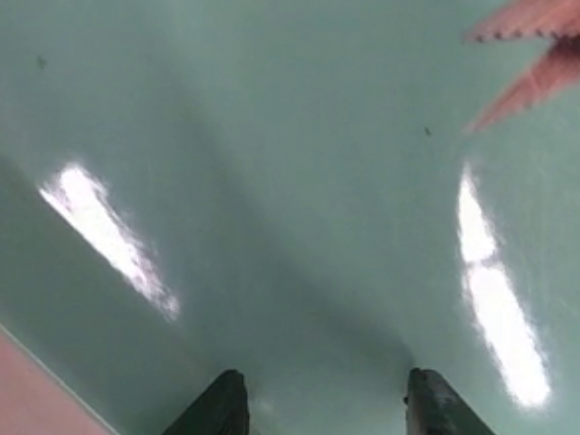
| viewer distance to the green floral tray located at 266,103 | 136 millimeters |
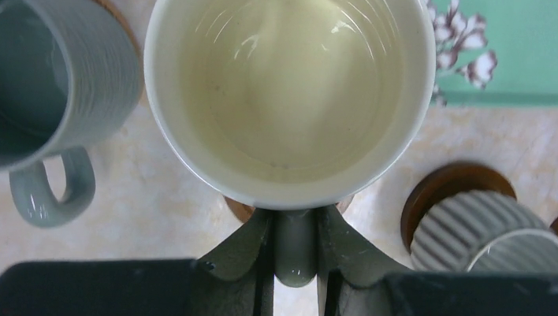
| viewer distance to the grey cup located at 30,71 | 232 millimeters |
